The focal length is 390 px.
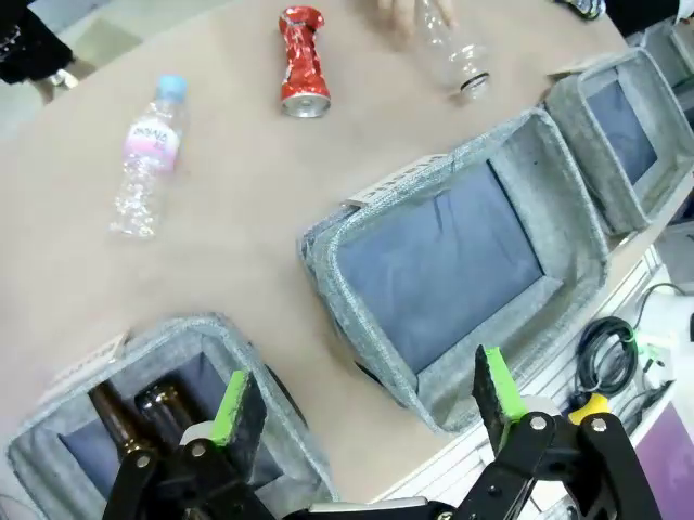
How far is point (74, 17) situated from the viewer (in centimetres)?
110.0

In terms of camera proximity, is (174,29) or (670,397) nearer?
(174,29)

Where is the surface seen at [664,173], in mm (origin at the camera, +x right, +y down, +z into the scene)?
(561, -163, 521)

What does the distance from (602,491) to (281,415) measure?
0.904ft

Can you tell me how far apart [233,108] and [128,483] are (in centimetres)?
39.6

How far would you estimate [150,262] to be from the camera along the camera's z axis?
1.202ft

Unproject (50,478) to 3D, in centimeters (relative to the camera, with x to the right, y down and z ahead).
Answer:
(-31.6, 22.6, 28.6)

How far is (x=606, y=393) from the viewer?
607 millimetres

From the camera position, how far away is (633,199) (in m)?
0.41

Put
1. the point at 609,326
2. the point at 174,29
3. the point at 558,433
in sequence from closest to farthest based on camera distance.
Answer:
the point at 558,433
the point at 174,29
the point at 609,326

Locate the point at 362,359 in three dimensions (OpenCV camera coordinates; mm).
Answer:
(14, 86, 357)

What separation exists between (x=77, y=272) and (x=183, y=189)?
0.483ft

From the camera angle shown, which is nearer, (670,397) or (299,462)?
(299,462)

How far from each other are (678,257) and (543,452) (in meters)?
2.37

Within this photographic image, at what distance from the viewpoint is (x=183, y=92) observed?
0.36 metres

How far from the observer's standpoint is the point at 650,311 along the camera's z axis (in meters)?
0.63

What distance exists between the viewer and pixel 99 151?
0.36 m

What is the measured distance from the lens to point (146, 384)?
1.141ft

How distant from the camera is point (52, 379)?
1.081 feet

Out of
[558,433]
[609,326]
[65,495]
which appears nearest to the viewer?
[558,433]

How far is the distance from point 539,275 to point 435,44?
13.00 inches

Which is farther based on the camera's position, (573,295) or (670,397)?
(670,397)

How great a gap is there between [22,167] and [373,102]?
16.83 inches
